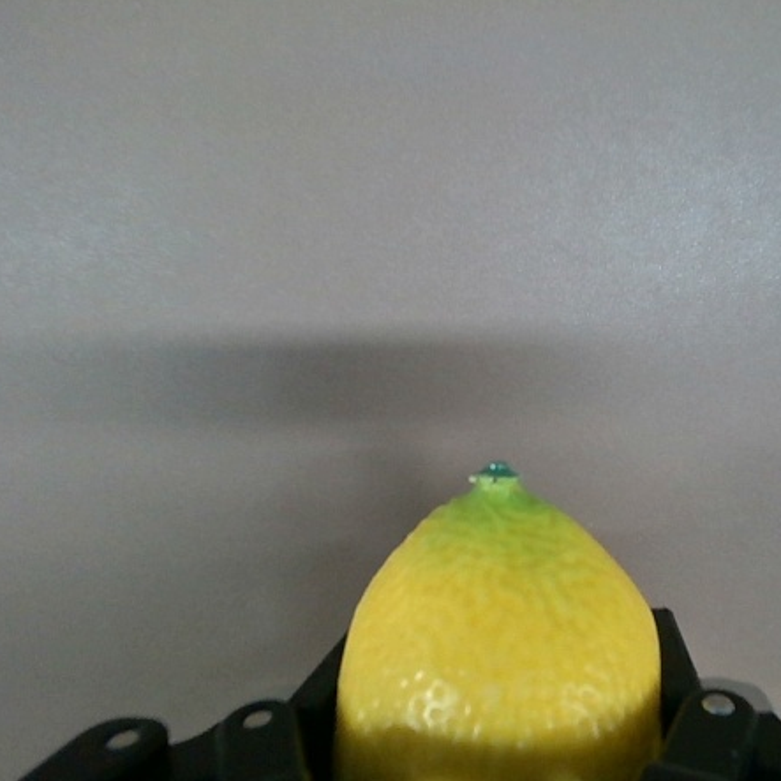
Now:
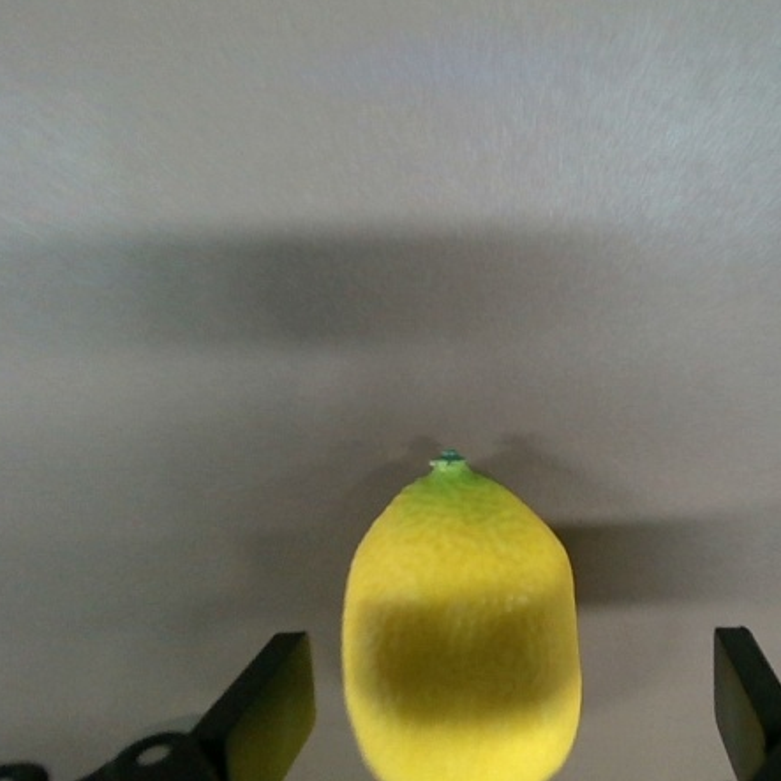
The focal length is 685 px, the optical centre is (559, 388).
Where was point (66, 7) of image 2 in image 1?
[246, 75]
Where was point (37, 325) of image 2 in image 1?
[187, 315]
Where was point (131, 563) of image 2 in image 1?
[236, 522]
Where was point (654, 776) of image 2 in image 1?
hidden
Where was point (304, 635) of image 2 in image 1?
on the gripper
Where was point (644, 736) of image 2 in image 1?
hidden
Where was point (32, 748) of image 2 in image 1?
[130, 692]
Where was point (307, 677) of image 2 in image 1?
on the gripper
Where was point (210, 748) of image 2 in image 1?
on the gripper
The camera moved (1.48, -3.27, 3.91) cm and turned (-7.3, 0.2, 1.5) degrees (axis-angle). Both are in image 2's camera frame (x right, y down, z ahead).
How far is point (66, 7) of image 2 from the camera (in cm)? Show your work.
Match in image 1: (246, 75)
Lens distortion: small
With the camera's turn undone = (246, 75) rotated by (7.3, -0.2, -1.5) degrees = (211, -29)
Parallax in x = 211 - 66 = 145 px
Pixels from centre = 211 - 559 = -348 px
Depth = (focal length * move right - pixels from centre * move ahead) / parallax = (685 * 1.48 - (-348) * 3.91) / 145 = (1013.8 - (-1360.68)) / 145 = 2374.48 / 145 = 16.4 cm
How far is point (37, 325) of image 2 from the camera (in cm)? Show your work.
Match in image 1: (187, 315)
Lens distortion: small
With the camera's turn undone = (187, 315) rotated by (7.3, -0.2, -1.5) degrees = (173, 235)
Parallax in x = 173 - 37 = 136 px
Pixels from centre = 173 - 559 = -386 px
Depth = (focal length * move right - pixels from centre * move ahead) / parallax = (685 * 1.48 - (-386) * 3.91) / 136 = (1013.8 - (-1509.26)) / 136 = 2523.06 / 136 = 18.6 cm
